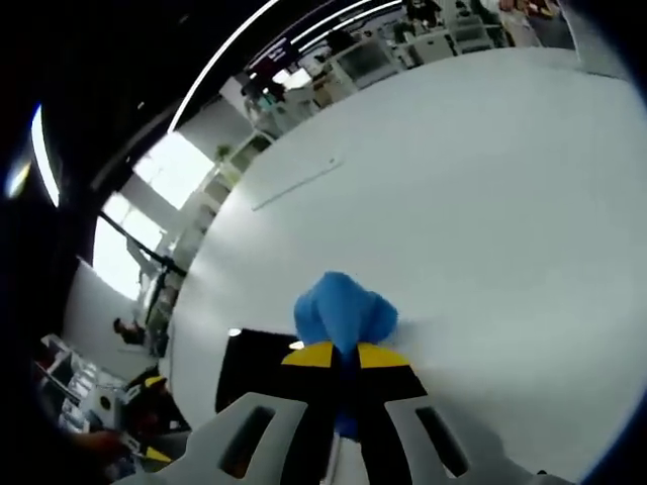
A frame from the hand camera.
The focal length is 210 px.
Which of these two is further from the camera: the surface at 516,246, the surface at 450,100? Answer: surface at 450,100
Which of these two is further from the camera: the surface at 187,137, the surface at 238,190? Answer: surface at 187,137
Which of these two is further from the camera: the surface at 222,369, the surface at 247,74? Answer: surface at 247,74
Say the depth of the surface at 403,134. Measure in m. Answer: 0.336
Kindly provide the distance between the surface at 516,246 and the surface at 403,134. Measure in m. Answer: 0.286
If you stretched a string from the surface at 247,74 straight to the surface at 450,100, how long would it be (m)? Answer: 6.884
